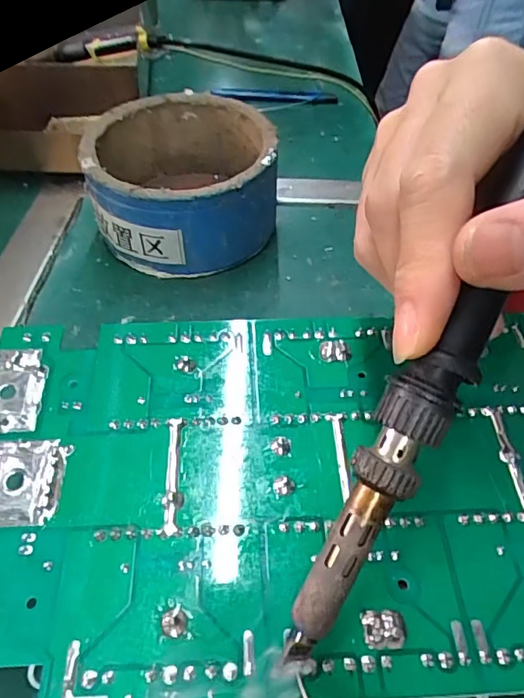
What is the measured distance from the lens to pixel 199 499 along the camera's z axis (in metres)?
0.179

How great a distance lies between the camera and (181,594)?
0.160 meters

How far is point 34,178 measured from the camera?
0.397 m

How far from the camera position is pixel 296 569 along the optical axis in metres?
0.166

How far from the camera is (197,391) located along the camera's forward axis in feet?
0.668

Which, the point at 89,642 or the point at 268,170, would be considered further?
the point at 268,170

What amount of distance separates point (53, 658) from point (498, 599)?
13.4 centimetres

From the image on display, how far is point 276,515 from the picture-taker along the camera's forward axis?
6.92 inches

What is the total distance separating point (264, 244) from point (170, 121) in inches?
4.62

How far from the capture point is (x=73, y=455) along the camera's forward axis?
0.188m

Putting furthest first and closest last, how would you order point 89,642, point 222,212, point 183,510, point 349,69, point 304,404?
point 349,69 → point 222,212 → point 304,404 → point 183,510 → point 89,642

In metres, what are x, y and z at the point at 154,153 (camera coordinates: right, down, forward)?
(-0.080, -0.145, 0.388)

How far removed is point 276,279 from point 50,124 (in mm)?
232

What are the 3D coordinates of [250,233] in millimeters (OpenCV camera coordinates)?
(-8, -73, 332)

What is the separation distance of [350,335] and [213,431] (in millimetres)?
72

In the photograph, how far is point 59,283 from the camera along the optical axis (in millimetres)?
330

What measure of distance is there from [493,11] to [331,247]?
0.624m

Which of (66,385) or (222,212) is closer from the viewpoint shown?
(66,385)

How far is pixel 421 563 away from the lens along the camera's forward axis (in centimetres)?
16.8

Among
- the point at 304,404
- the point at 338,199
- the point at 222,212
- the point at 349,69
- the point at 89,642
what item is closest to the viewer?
the point at 89,642

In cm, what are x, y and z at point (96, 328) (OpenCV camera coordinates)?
(-9.6, -1.2, 30.4)

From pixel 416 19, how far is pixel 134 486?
1.129 metres

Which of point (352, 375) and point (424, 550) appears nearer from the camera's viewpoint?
point (424, 550)
